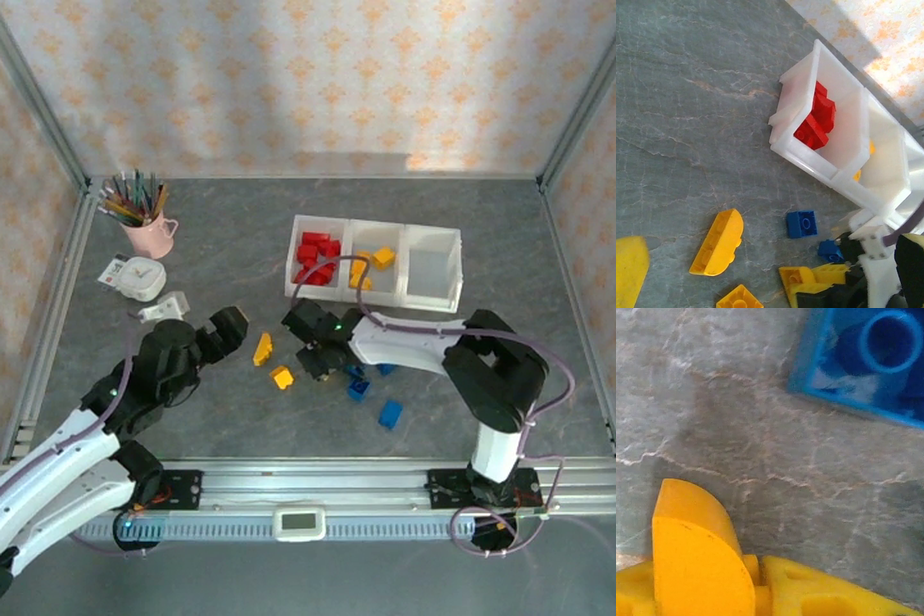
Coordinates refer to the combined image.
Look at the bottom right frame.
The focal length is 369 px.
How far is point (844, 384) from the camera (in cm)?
9.6
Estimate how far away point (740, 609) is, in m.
0.07
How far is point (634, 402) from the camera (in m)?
0.10
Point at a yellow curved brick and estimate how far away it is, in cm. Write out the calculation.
Location: (694, 530)
Endpoints: (653, 575), (750, 571)
Size in pixels = sqrt((750 - 653)^2 + (575 - 571)^2) = 97 px
Physical size ≈ 1.9 cm
Distance from the camera = focal length * physical size / size in pixels = 369 * 1.9 / 97 = 7.2 cm
